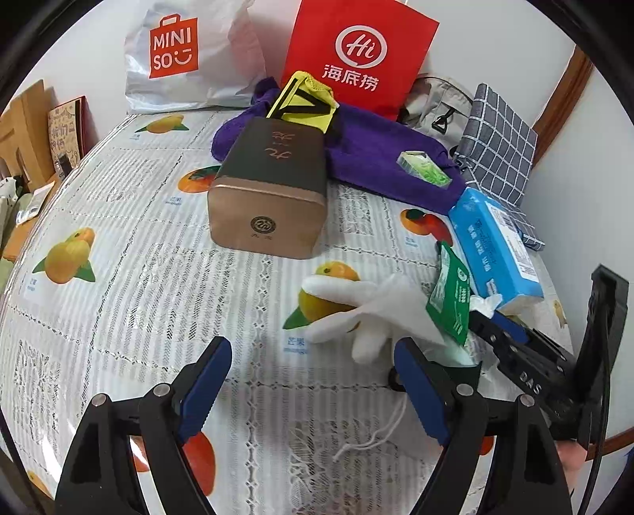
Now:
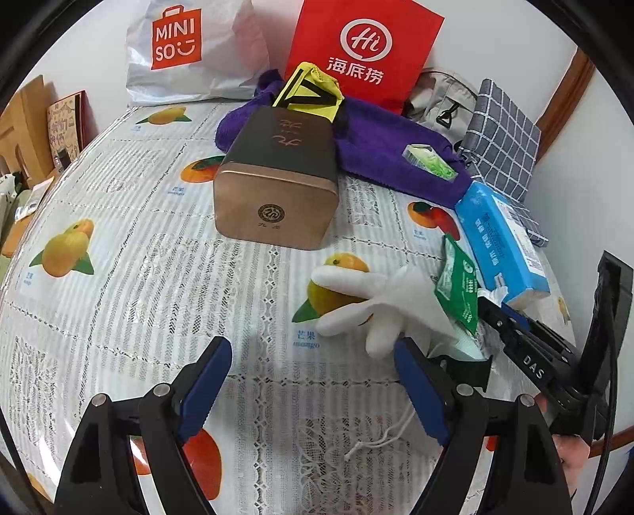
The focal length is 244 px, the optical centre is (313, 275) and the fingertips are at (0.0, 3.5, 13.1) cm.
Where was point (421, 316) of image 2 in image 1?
[407, 324]
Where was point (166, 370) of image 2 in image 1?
[164, 373]
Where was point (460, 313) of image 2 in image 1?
[451, 325]
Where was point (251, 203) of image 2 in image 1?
[244, 216]
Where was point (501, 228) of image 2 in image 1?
[493, 234]
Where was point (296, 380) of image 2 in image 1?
[286, 384]
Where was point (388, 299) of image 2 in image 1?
[378, 306]
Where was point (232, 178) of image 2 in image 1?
[224, 192]
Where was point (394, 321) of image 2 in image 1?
[381, 328]
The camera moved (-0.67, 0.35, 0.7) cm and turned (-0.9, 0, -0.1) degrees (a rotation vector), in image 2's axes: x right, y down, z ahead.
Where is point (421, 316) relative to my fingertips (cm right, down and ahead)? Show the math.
Match in image 1: (407, 324)
Lens distortion: too large to triangulate
Estimated depth ≈ 13.8 cm
Right of the camera ≈ 6.6 cm
Down from the camera ≈ 2.5 cm
Offset = (right, down, depth) - fingertips = (6.6, 2.5, 13.8) - (0.0, 3.5, 13.1) = (6.6, -1.0, 0.7) cm
Would closing now pinch that exact spot? no
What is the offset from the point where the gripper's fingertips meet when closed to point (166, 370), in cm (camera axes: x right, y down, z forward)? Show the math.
Match in image 1: (164, 373)
Lens distortion: too large to triangulate
Estimated depth ≈ 11.8 cm
Right of the camera ≈ -8.7 cm
Down from the camera ≈ 5.7 cm
Offset = (right, down, depth) - fingertips = (-8.7, 5.7, 11.8) - (0.0, 3.5, 13.1) = (-8.7, 2.2, -1.3) cm
Would closing now pinch that exact spot? no
